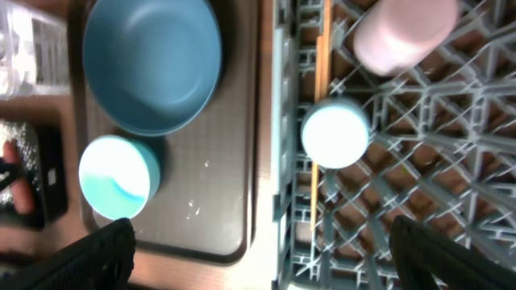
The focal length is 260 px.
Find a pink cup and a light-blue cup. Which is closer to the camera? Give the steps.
Pink cup: pixel (407, 33), depth ≈ 20.6 cm
Light-blue cup: pixel (334, 133), depth ≈ 22.9 cm
Compare the depths: 20.6 < 22.9
Closer to the camera: pink cup
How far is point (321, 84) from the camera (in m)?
0.309
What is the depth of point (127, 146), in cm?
36.9
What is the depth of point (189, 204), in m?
0.400
